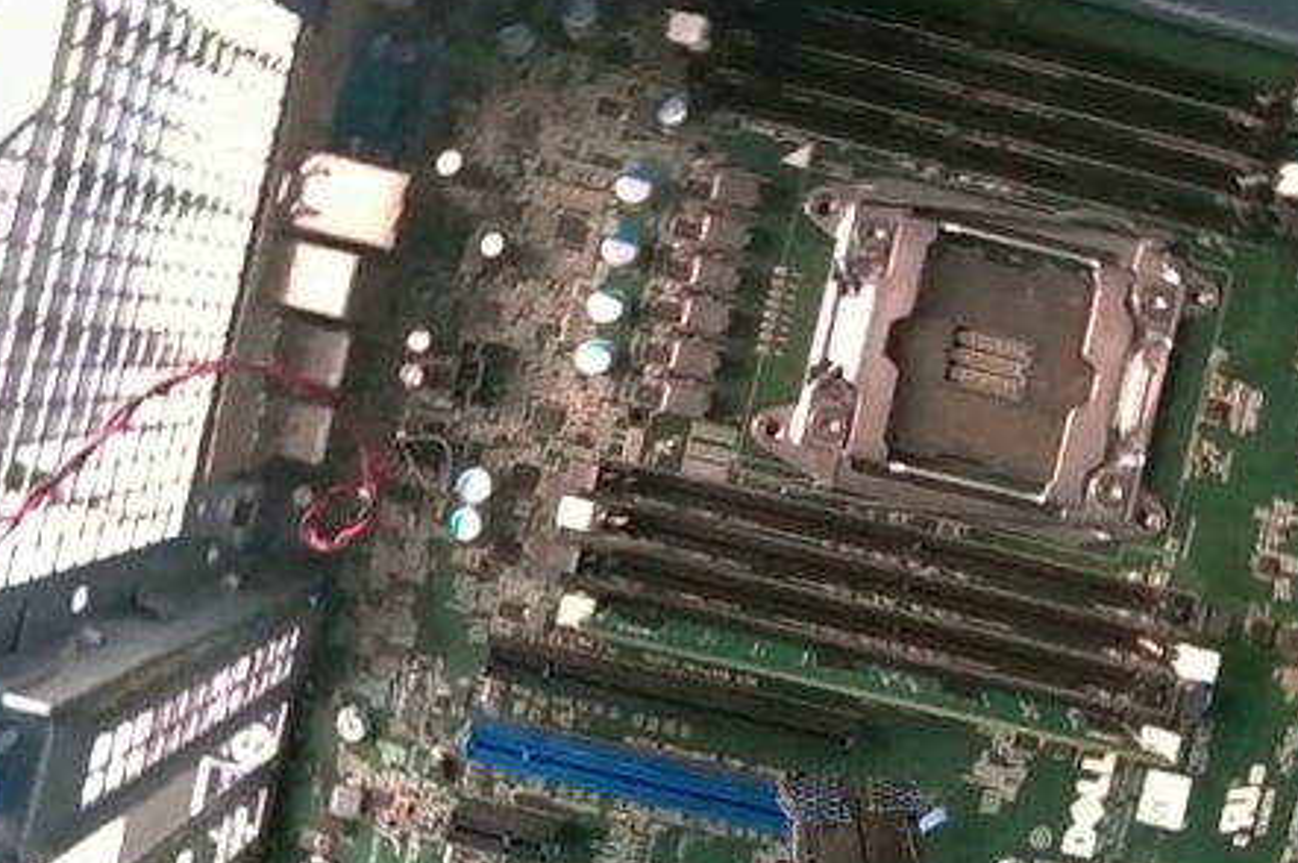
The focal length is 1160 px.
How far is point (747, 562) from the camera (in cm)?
27.9
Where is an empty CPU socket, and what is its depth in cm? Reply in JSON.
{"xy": [988, 353], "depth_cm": 28.1}
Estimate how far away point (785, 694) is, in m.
0.28
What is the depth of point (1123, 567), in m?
0.28
